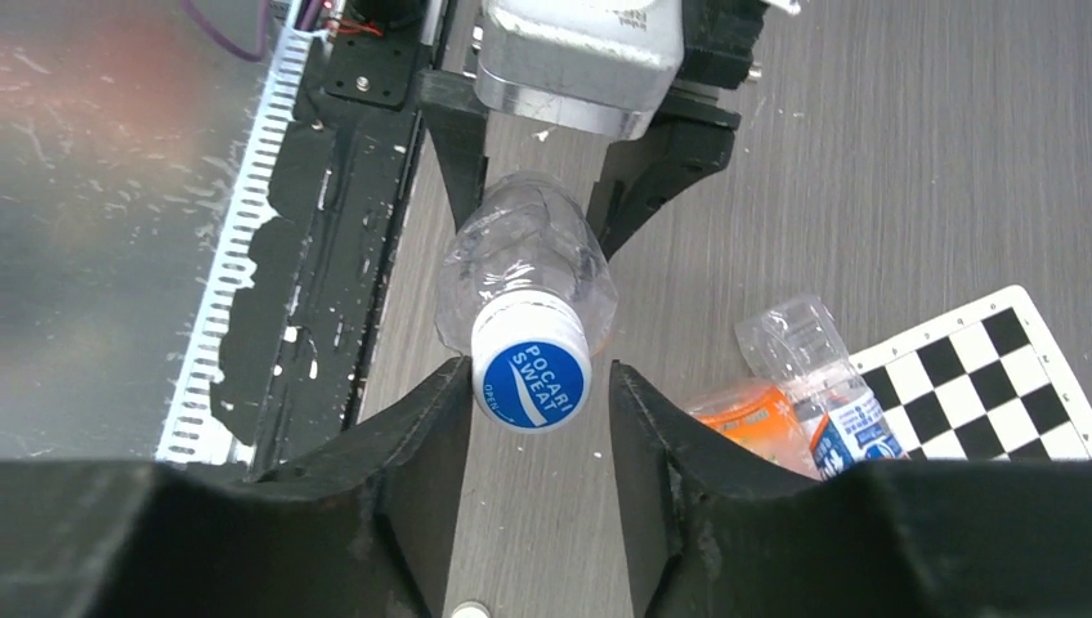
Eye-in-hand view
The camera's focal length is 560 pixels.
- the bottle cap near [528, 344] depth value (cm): 13.3
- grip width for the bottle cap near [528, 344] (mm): 29
